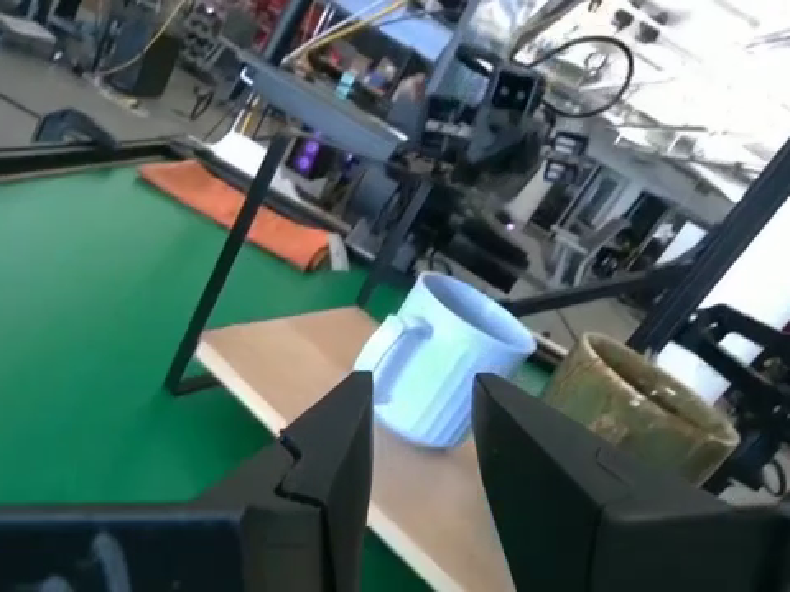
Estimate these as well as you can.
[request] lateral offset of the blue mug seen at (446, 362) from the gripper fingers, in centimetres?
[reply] right by 3.0 cm
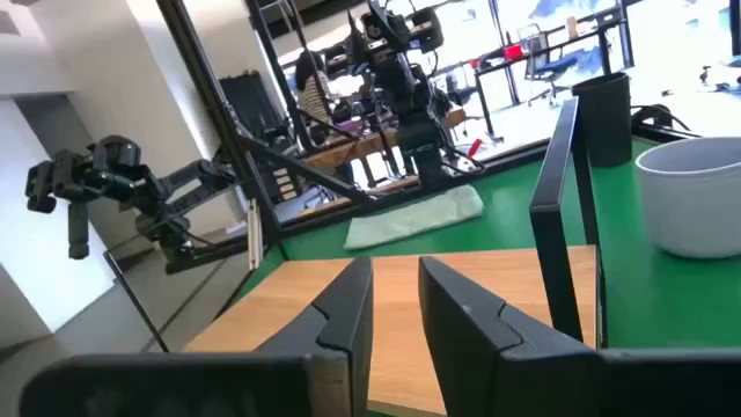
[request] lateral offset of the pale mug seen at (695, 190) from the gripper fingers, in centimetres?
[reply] right by 26.8 cm
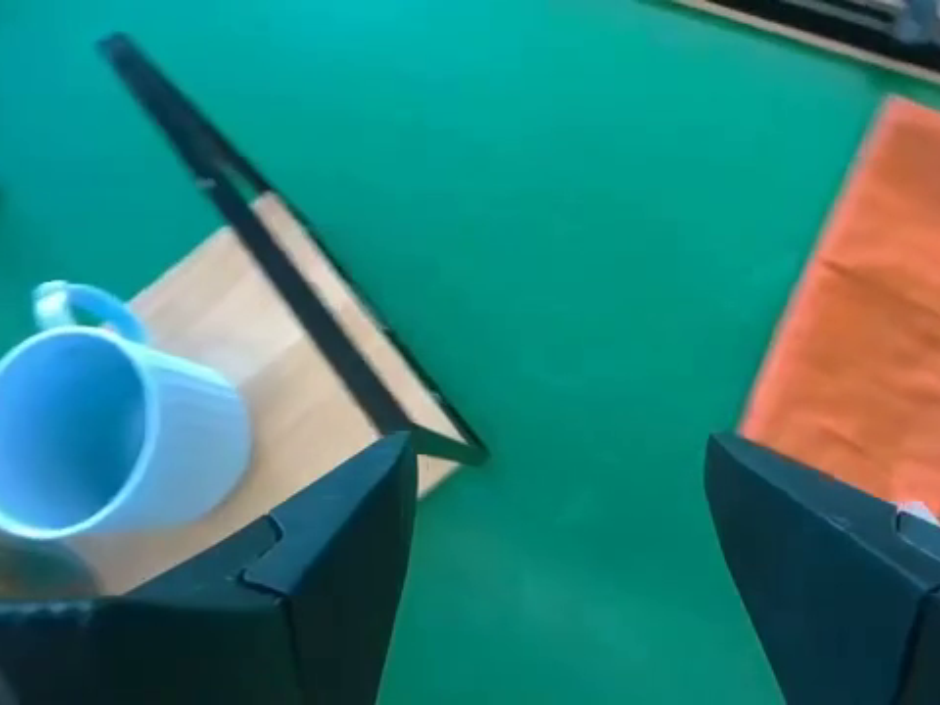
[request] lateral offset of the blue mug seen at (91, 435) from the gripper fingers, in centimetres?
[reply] left by 22.7 cm
